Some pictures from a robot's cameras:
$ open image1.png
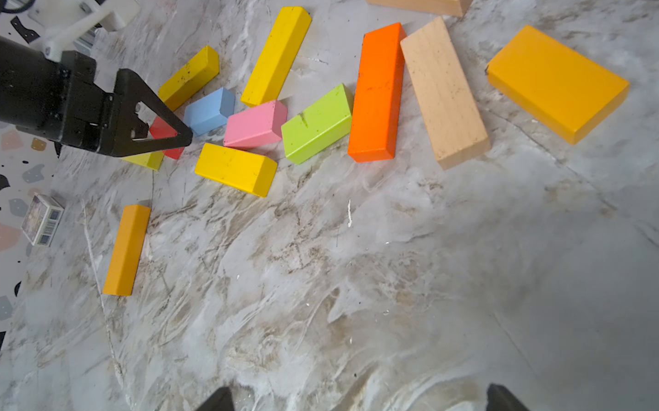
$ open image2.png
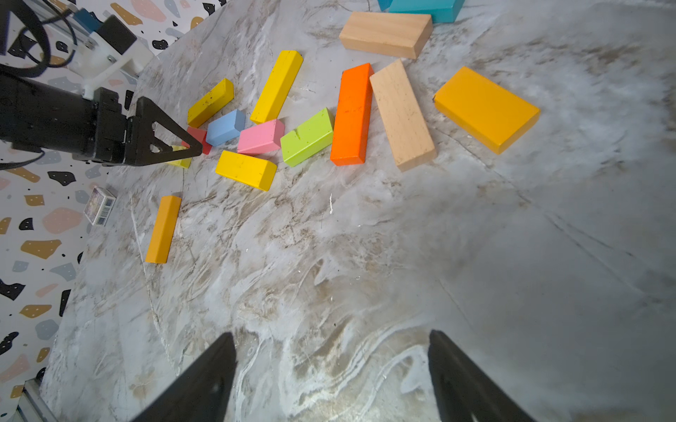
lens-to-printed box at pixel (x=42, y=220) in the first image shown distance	51 centimetres
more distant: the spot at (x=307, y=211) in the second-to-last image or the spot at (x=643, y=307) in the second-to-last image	the spot at (x=307, y=211) in the second-to-last image
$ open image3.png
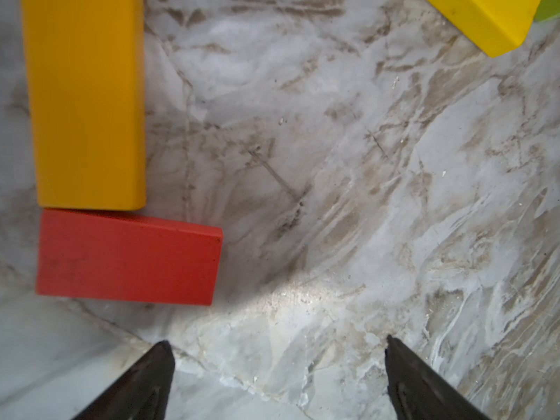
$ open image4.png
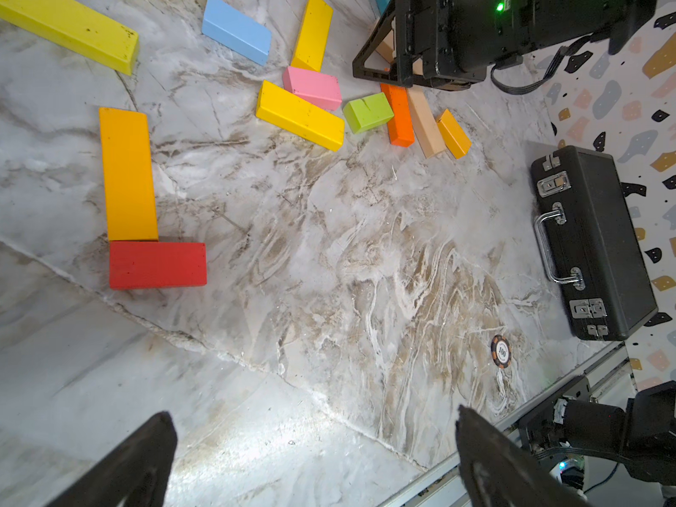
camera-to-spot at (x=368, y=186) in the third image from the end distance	20 centimetres
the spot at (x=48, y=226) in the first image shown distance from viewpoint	51 centimetres
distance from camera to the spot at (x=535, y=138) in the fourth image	61 centimetres
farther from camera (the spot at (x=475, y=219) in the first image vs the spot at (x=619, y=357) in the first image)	the spot at (x=475, y=219) in the first image
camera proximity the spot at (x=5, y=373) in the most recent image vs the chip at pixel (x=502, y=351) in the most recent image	the spot at (x=5, y=373) in the most recent image
